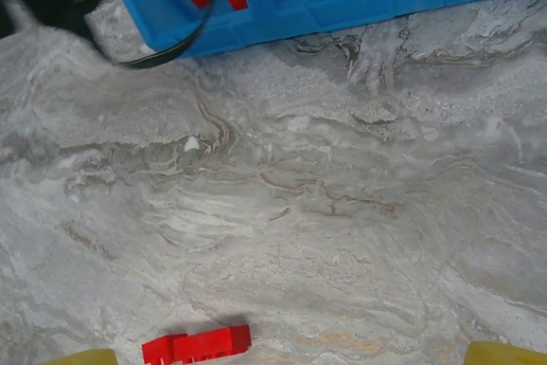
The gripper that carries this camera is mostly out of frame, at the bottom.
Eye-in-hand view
Ignoring sideways offset, the red studded plastic brick near (225, 341) is ahead of the fingertips along the gripper's axis by 173 mm.
The horizontal and vertical correction to target the blue tray near (165, 18) is 137 mm to the left and 104 mm up.
The red studded plastic brick near (225, 341) is positioned to the gripper's left.
The forward offset of the blue tray near (165, 18) from the gripper's fingertips along the gripper's axis is 402 mm.
